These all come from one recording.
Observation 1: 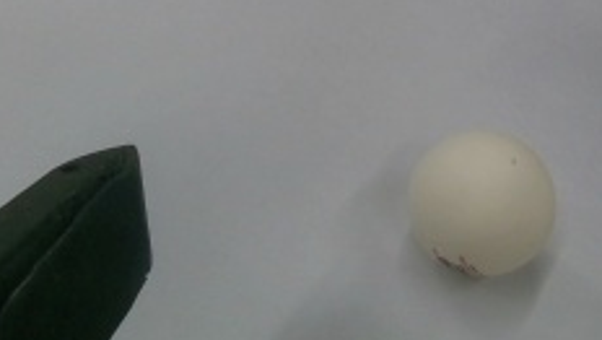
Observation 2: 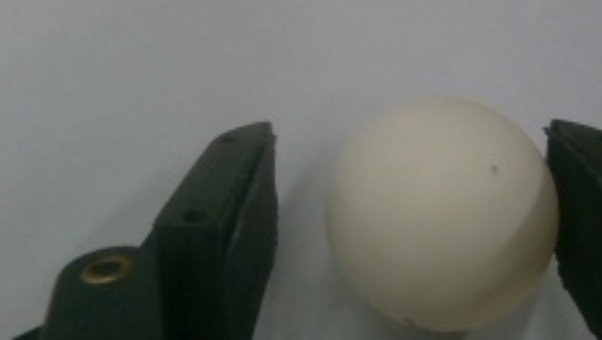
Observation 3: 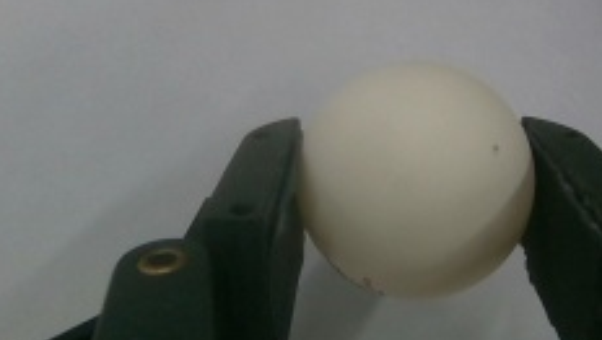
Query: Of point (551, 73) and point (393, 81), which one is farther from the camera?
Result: Point (551, 73)
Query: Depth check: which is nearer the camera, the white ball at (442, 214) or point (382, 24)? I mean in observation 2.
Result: The white ball at (442, 214)
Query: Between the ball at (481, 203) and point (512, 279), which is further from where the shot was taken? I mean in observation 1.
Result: Point (512, 279)
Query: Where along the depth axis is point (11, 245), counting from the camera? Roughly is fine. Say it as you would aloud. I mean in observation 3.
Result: Thirteen centimetres
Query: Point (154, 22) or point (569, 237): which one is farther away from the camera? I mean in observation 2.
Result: Point (154, 22)
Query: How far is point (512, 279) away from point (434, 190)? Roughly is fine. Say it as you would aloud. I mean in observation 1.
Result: Four centimetres
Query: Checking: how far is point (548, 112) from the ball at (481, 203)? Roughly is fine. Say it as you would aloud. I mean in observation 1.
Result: Ten centimetres
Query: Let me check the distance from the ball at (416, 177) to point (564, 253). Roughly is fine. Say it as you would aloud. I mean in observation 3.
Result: Two centimetres
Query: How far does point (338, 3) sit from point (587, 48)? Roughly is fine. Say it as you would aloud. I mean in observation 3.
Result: Nine centimetres
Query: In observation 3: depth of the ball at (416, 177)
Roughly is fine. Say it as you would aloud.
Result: Seven centimetres
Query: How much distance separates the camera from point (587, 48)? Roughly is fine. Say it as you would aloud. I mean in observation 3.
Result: Eighteen centimetres
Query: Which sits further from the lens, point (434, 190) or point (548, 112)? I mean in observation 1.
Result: Point (548, 112)
